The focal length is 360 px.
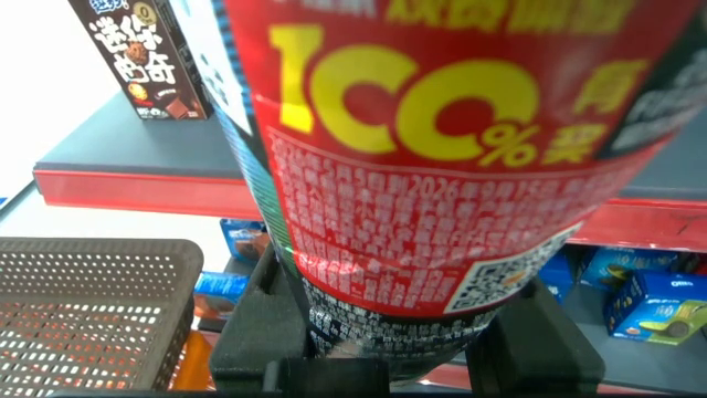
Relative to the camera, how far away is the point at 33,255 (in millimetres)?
378

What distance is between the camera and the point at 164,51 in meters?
0.34

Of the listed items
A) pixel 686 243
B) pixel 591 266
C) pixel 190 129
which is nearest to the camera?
pixel 686 243

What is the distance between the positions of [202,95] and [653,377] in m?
0.70

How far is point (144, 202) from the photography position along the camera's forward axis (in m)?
0.37

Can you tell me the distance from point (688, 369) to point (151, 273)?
0.73 m

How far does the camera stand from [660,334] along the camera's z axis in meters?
0.52

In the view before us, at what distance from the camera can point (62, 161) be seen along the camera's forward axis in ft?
1.21

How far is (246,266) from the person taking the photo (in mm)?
662

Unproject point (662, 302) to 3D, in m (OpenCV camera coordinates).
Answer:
(0.414, 0.131, 0.479)

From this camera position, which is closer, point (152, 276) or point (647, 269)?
point (152, 276)

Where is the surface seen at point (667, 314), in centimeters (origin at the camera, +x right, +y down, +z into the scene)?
(43.2, 15.1, 49.1)

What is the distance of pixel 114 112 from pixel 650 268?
0.73 metres

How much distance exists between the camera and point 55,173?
0.37m

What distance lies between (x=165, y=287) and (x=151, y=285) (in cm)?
1.4

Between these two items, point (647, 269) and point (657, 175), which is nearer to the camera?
point (657, 175)

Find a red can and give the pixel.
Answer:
(443, 144)

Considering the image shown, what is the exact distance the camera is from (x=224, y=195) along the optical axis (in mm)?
344
